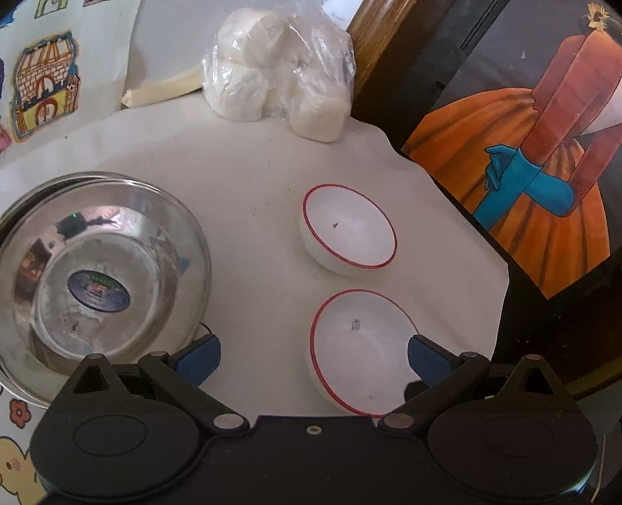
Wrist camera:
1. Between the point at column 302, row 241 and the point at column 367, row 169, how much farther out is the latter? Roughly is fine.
12 cm.
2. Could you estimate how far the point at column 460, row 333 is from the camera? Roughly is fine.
27 cm.
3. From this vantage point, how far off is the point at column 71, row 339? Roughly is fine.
12 cm.
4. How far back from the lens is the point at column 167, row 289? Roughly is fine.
15 cm.
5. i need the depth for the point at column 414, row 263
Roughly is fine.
30 cm.
